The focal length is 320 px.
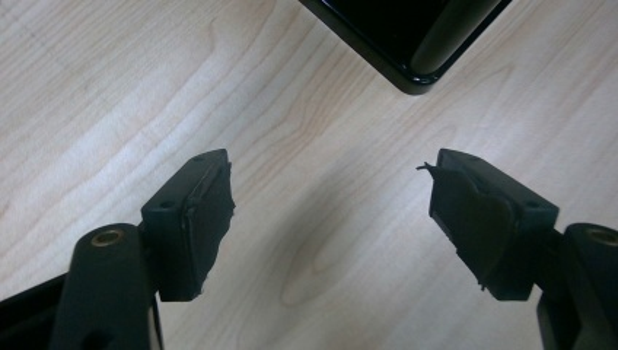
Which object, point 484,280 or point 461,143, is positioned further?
point 461,143

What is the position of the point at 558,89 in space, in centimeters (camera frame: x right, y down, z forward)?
(13.8, -4.7, 17.3)

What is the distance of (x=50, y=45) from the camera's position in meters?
0.165

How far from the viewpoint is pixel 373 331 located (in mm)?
152

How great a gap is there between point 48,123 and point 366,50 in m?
0.167

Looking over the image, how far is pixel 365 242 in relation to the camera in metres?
0.158

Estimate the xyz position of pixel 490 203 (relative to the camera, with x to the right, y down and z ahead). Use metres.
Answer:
(0.044, 0.007, 0.077)

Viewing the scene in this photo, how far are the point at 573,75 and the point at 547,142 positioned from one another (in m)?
0.043

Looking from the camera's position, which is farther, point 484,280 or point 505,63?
point 505,63

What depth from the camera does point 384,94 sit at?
0.169m

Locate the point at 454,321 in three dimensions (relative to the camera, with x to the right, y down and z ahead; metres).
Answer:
(0.071, 0.072, 0.154)

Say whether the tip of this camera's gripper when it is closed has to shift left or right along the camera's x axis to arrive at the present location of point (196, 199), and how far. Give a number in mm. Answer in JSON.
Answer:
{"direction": "left", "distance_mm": 37}

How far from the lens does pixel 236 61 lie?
168 millimetres

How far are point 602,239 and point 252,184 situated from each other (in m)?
0.130

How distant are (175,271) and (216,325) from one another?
0.296 ft

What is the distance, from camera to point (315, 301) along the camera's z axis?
0.503 feet

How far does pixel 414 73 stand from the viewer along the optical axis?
0.519 feet

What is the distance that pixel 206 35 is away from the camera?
0.555 feet

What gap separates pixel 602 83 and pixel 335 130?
152mm

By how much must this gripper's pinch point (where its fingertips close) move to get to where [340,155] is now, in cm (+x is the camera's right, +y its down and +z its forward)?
(0.6, -1.2, 5.2)

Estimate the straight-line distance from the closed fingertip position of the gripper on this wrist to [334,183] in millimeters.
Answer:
50

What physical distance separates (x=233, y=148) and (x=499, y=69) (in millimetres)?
151

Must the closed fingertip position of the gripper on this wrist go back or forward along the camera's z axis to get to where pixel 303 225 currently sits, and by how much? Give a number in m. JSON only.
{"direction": "forward", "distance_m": 0.046}

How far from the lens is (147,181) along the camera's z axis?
15.8 cm
